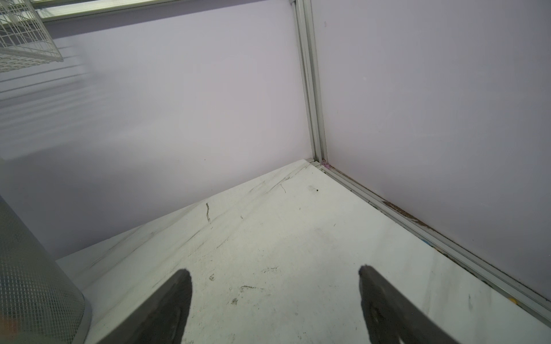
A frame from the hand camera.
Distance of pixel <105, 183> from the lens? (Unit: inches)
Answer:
About 16.2 inches
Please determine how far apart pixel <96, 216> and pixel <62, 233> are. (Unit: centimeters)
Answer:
About 7.0 centimeters
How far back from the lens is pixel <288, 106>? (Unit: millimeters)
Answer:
About 504 millimeters
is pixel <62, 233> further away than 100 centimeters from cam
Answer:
No
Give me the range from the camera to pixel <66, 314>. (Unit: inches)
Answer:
About 8.8 inches
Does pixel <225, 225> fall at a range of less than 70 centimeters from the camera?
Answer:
Yes
